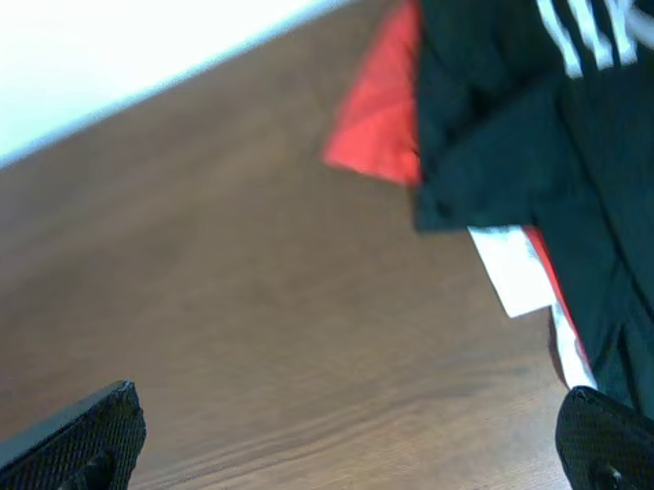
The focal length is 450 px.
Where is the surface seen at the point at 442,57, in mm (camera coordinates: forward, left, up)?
(429, -113, 184)

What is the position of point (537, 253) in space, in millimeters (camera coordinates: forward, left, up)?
(384, -186, -8)

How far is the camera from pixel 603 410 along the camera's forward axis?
0.077 m

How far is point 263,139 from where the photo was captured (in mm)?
477

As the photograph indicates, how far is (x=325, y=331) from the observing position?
0.422 meters

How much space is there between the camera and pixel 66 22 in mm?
416

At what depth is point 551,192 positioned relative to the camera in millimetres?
378

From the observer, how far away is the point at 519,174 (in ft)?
1.269

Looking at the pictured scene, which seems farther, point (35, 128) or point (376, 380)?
point (35, 128)

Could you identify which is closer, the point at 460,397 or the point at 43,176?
the point at 460,397

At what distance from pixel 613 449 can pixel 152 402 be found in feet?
1.468

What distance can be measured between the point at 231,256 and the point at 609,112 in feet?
1.235

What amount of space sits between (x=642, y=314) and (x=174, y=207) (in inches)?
17.74

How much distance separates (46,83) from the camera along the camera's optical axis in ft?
1.534

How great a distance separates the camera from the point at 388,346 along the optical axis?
1.332ft

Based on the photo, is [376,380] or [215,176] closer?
[376,380]

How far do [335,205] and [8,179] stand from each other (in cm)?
39.5

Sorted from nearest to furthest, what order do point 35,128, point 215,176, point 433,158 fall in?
point 433,158 → point 215,176 → point 35,128

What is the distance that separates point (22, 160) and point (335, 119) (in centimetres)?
37.7

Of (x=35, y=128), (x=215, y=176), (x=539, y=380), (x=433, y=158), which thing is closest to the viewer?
(x=539, y=380)

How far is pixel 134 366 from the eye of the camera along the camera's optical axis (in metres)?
0.457

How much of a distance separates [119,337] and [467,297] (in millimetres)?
350

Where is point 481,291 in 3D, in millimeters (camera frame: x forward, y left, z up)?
(398, -140, -42)
